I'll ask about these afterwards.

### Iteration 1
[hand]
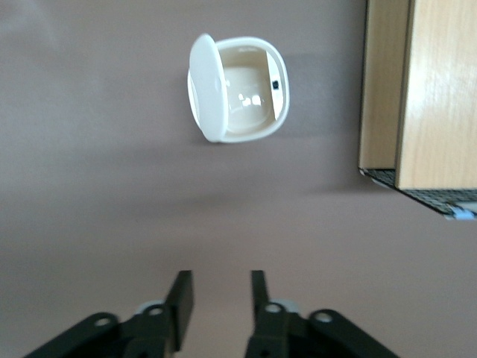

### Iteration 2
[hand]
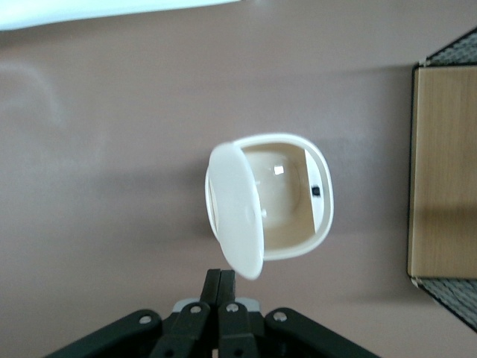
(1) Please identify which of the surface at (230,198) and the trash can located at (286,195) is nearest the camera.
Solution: surface at (230,198)
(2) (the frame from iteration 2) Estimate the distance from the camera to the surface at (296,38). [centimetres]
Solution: 41.7
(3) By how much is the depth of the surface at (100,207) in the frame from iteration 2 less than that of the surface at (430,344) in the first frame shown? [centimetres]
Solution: 11.6
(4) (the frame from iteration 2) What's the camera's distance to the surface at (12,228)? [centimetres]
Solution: 47.7
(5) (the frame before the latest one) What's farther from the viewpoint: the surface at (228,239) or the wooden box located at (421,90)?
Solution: surface at (228,239)
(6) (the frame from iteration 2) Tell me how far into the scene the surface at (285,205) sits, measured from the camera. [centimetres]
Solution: 43.2
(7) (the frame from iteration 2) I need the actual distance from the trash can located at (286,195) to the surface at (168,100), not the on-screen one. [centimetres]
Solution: 23.2
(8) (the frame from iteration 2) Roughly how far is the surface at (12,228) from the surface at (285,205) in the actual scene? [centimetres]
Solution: 45.5
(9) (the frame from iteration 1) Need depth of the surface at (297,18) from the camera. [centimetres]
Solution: 47.5
